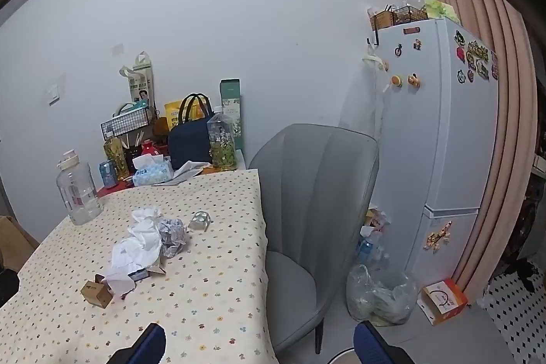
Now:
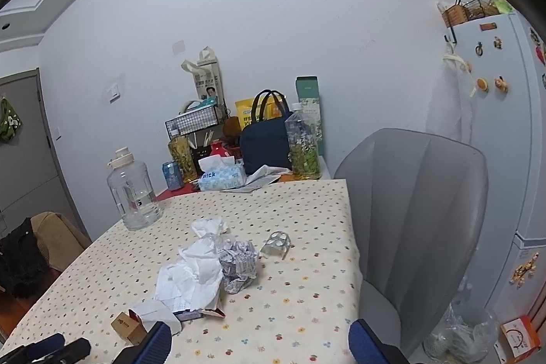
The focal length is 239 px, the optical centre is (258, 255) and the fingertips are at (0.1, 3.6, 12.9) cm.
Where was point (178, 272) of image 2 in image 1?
[129, 244]
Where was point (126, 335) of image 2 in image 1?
[94, 295]
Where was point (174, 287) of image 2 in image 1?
[127, 256]
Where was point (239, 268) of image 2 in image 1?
[173, 237]
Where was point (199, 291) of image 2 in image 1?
[146, 255]
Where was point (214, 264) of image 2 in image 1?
[155, 236]
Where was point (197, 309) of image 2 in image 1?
[145, 268]
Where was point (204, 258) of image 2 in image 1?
[148, 232]
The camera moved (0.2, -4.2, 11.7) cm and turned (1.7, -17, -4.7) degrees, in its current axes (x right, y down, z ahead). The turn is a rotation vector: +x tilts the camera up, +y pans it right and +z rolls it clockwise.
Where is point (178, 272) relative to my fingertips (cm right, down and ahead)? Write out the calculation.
Match in image 1: (129, 244)
Lens distortion: too large to triangulate
Depth ≈ 30.2 cm
Right of the camera ≈ -10.5 cm
Down from the camera ≈ 2.3 cm
From the fingertips = (right, down, depth) - fingertips = (-10.5, 2.3, 30.2) - (0.1, 3.6, 12.9) = (-10.6, -1.3, 17.3) cm
If I closed now, would that point be between the fingertips? no
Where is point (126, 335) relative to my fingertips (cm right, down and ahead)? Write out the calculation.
Match in image 1: (94, 295)
Lens distortion: too large to triangulate
Depth ≈ 24.5 cm
Right of the camera ≈ -16.0 cm
Down from the camera ≈ 9.8 cm
From the fingertips = (right, down, depth) - fingertips = (-16.0, 9.8, 24.5) - (0.1, 3.6, 12.9) = (-16.1, 6.2, 11.6) cm
If I closed now, would that point be between the fingertips? no
